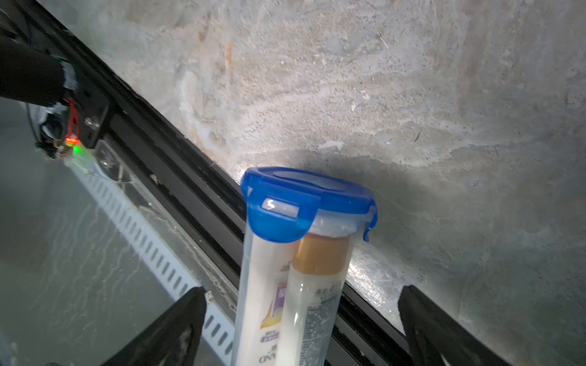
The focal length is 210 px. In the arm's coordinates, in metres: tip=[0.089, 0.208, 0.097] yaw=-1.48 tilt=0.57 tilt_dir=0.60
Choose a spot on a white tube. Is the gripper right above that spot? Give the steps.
White tube: at (263, 285)
Going straight down, the gripper lands at: (309, 281)
Error right in the image ≈ -0.025 m
Error up in the image ≈ -0.004 m
Image right, in the arm's axes = (cos(yaw), sin(yaw)) = (cos(-1.48), sin(-1.48)) = (0.091, -0.996)
Image up, in the arm's axes = (-sin(yaw), cos(yaw)) = (0.996, 0.091)
Move = error right × image right + error up × image up = -0.025 × (0.091, -0.996) + (-0.004) × (0.996, 0.091) = (-0.006, 0.025) m
Goal = tip + move = (0.089, 0.208) + (-0.006, 0.025) = (0.083, 0.233) m
Distance to move = √((-0.006)² + 0.025²) = 0.026 m
Lined up (within 0.02 m)? 0.026 ≥ 0.02, so no
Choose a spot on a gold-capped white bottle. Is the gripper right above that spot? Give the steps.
Gold-capped white bottle: at (320, 256)
Going straight down, the gripper lands at: (309, 281)
Error right in the image ≈ 0.006 m
Error up in the image ≈ 0.013 m
Image right, in the arm's axes = (cos(yaw), sin(yaw)) = (cos(-1.48), sin(-1.48)) = (0.091, -0.996)
Image up, in the arm's axes = (-sin(yaw), cos(yaw)) = (0.996, 0.091)
Move = error right × image right + error up × image up = 0.006 × (0.091, -0.996) + 0.013 × (0.996, 0.091) = (0.013, -0.005) m
Goal = tip + move = (0.089, 0.208) + (0.013, -0.005) = (0.102, 0.203) m
Distance to move = √(0.013² + (-0.005)²) = 0.014 m
Lined up (within 0.02 m)? 0.014 < 0.02, so yes
